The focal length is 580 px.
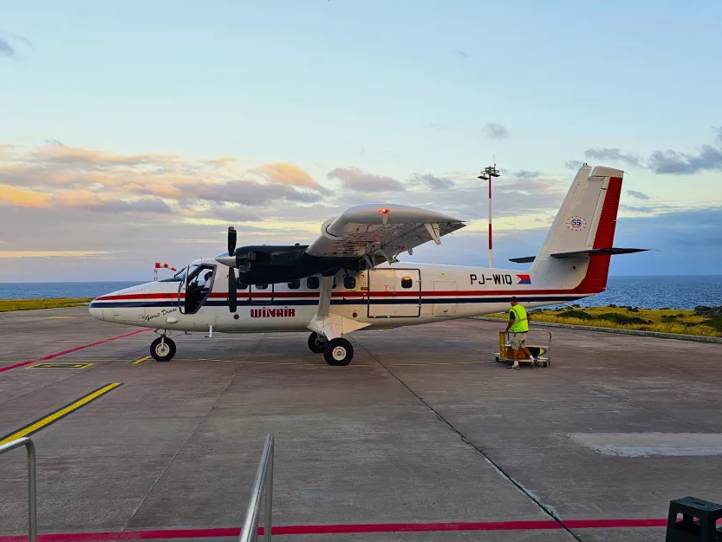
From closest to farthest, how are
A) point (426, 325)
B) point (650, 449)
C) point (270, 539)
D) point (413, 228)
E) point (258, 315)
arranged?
1. point (270, 539)
2. point (650, 449)
3. point (413, 228)
4. point (258, 315)
5. point (426, 325)

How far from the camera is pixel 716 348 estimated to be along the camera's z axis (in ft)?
59.7

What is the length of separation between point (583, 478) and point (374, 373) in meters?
7.81

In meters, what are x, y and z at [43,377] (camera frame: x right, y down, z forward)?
(-7.08, 2.38, 12.99)

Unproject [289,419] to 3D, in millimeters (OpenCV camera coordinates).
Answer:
(-1074, 2243, 8788)

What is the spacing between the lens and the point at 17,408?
31.8ft

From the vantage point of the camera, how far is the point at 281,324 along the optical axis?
15.7 meters

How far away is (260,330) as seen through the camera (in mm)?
15796

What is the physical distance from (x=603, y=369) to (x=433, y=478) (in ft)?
30.5

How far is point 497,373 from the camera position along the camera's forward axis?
1346 cm

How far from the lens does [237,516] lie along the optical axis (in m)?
5.08

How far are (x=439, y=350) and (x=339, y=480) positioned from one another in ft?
40.5

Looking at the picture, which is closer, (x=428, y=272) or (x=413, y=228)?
(x=413, y=228)

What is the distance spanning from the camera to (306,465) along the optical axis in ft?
21.3

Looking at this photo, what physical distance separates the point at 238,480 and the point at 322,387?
566 centimetres

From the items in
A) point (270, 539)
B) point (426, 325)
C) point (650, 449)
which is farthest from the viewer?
point (426, 325)

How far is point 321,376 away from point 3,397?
6154 millimetres

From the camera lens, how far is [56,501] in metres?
5.46

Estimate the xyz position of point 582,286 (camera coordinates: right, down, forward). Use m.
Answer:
(6.46, 0.46, 16.88)

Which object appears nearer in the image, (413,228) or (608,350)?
(413,228)

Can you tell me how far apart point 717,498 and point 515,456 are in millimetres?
2046

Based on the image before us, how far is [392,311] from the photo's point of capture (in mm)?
16104

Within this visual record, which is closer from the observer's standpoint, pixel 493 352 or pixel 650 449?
pixel 650 449
